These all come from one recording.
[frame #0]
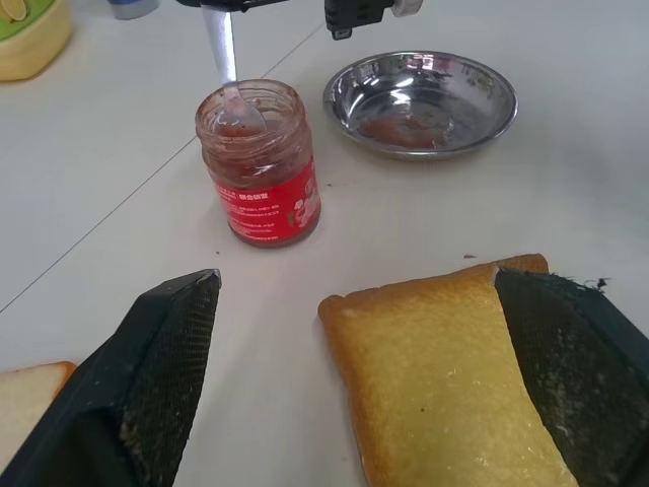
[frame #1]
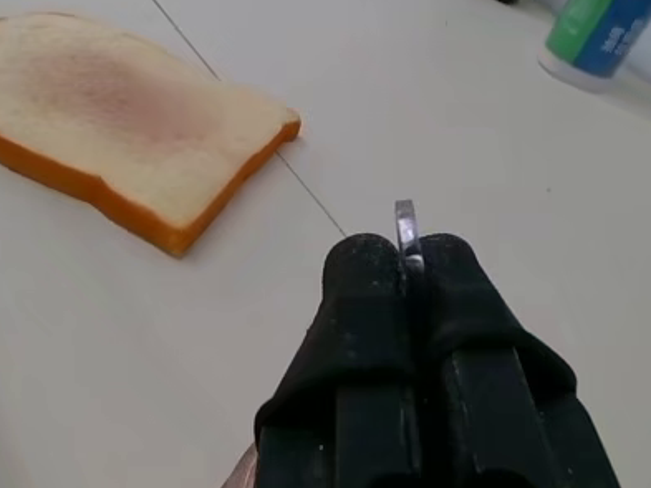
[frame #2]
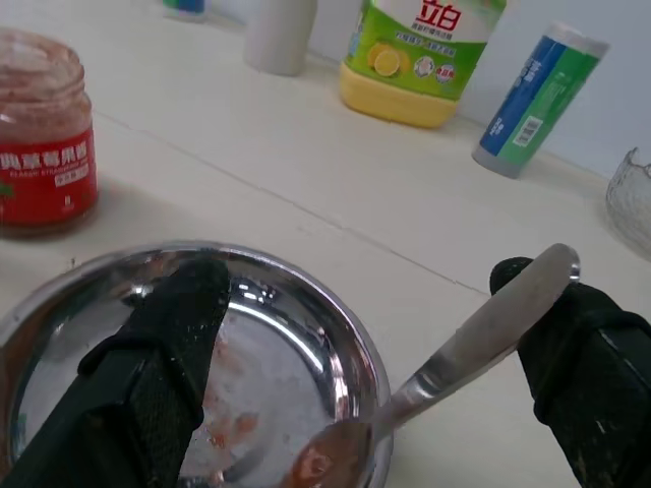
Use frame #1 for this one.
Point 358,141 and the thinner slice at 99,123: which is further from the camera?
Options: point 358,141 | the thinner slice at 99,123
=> point 358,141
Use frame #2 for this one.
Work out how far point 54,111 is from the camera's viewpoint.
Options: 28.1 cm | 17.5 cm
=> 17.5 cm
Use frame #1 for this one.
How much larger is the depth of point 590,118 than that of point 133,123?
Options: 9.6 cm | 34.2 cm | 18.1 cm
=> 18.1 cm
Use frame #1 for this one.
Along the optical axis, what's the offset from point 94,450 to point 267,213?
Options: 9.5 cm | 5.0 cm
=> 9.5 cm
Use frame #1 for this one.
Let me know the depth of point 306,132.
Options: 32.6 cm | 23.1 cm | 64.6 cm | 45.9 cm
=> 32.6 cm
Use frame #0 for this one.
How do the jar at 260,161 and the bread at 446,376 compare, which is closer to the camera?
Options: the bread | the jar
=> the bread
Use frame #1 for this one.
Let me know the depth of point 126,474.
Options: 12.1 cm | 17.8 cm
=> 17.8 cm
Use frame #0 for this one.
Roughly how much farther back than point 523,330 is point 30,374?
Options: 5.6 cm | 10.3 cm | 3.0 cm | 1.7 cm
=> 10.3 cm
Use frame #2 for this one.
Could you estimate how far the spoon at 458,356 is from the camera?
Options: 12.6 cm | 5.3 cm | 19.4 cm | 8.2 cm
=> 8.2 cm
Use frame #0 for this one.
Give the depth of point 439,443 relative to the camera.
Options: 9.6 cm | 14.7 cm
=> 14.7 cm
